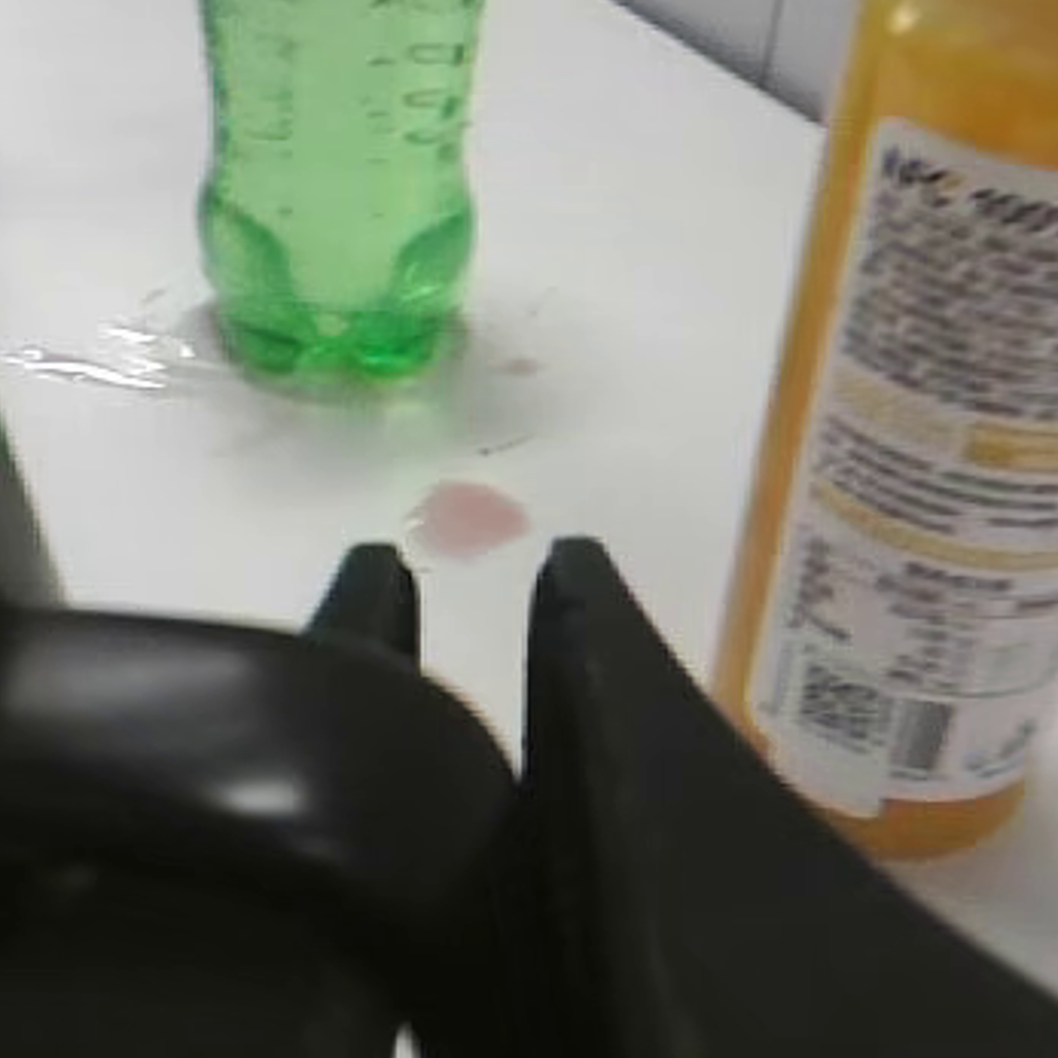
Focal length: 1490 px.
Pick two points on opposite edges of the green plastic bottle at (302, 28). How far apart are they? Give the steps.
Actual size: about 5.1 cm
Opposite edges: (205, 28), (477, 28)
Size in pixels = 477 - 205 = 272 px
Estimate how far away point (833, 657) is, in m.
0.207
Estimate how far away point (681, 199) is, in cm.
40.4
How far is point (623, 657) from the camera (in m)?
0.098
